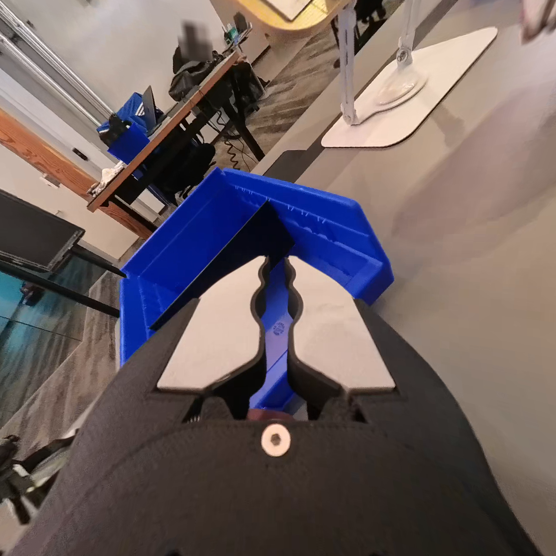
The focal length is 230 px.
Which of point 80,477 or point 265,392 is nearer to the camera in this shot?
point 80,477

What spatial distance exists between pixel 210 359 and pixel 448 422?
0.063 meters

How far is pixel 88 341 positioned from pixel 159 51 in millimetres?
4023

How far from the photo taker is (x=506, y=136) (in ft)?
0.750

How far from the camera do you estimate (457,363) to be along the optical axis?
0.523 feet

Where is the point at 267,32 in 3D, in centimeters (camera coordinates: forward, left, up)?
(23.5, 1.1, 24.7)

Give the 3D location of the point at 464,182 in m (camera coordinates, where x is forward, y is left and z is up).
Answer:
(0.228, -0.182, 0.093)

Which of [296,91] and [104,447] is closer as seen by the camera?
[104,447]

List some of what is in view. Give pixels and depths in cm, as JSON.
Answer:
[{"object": "base plate", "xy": [424, 92], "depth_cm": 33.0}]

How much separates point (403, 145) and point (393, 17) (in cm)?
52.2

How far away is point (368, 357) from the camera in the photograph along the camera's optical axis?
2.78 inches

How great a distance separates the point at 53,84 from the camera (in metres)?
2.790

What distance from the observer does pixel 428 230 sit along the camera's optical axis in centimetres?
22.2

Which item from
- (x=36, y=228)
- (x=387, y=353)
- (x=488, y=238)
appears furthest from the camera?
(x=36, y=228)

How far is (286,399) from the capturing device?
0.594ft

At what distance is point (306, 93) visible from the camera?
291.4cm

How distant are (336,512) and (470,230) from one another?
0.782ft

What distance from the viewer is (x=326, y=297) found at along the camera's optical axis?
0.312 feet
